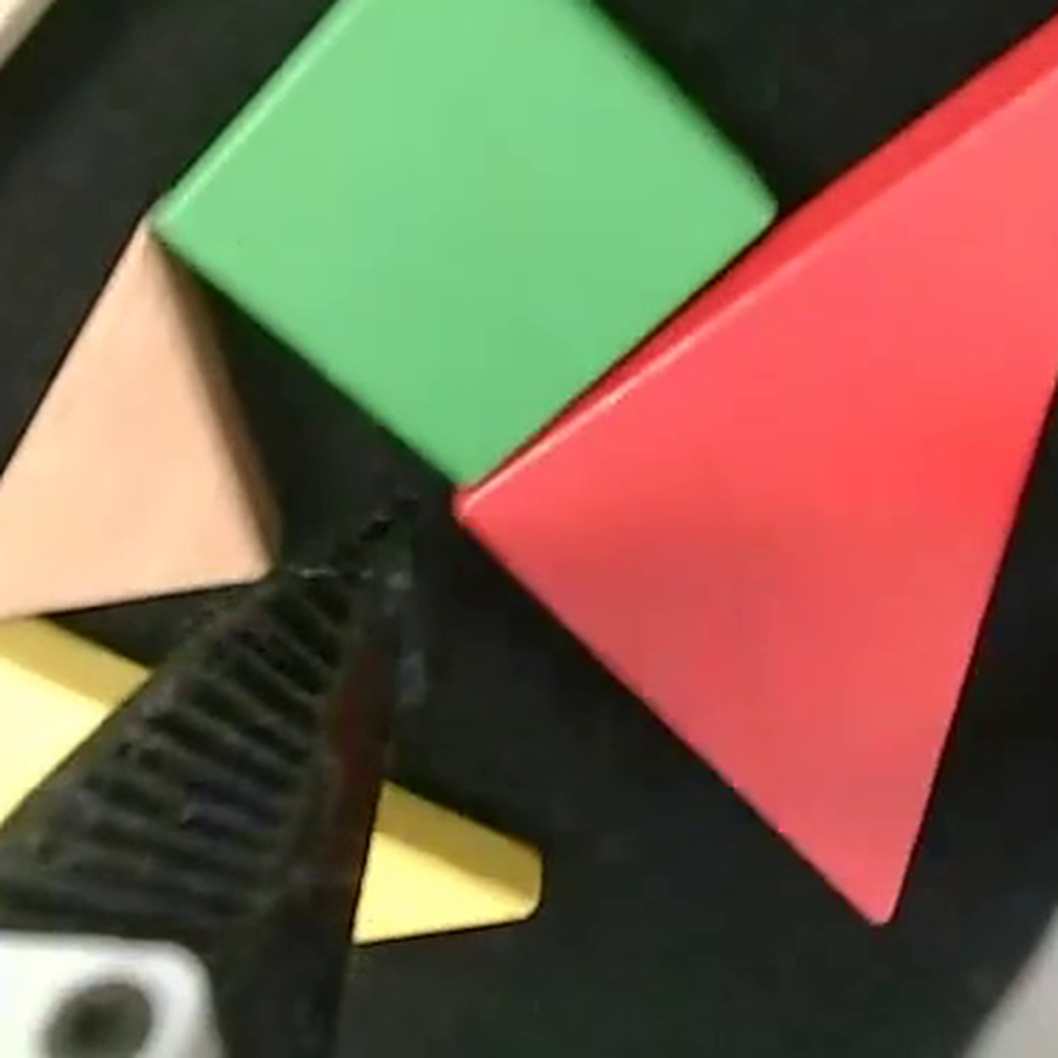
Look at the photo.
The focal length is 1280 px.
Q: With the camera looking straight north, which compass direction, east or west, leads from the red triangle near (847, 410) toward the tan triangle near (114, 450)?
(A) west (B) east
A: (A)
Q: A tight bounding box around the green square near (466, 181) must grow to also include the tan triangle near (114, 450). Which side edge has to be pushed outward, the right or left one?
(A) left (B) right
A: (A)
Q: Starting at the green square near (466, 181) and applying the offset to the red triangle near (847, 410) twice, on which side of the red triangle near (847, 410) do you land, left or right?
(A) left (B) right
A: (B)
